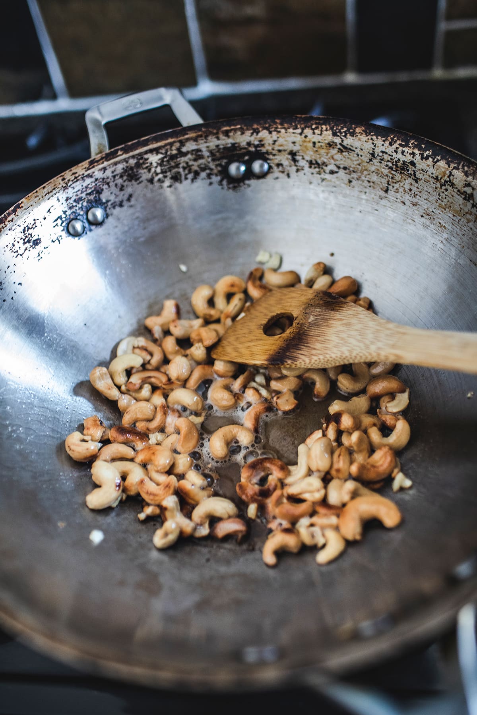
If you measured straight from the metal handle at pixel [134, 109] to the toasted cashew nut at pixel [365, 514] with a ruler, what would you get? Measure in millimeters. Reply in plain English.
Straight-line distance, the metal handle at pixel [134, 109] to the toasted cashew nut at pixel [365, 514]: 285 millimetres.
Nearer to camera: the toasted cashew nut at pixel [365, 514], or the metal handle at pixel [134, 109]? Use a full sentence.
When the toasted cashew nut at pixel [365, 514] and the metal handle at pixel [134, 109] are compared by distance to the camera, the closer is the toasted cashew nut.
